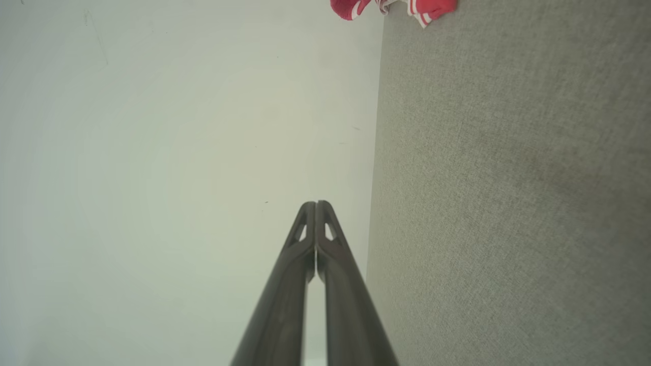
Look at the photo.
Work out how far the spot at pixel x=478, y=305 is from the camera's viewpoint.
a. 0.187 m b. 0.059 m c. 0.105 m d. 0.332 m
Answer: a
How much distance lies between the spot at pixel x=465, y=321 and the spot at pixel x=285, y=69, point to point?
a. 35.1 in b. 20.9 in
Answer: b
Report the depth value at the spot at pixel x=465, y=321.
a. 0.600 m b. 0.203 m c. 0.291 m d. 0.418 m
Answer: b
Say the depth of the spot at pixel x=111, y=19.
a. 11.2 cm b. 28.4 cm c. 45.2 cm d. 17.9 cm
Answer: c
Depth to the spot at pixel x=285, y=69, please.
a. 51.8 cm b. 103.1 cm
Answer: a
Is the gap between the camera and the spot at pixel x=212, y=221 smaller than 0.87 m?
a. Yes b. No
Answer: a
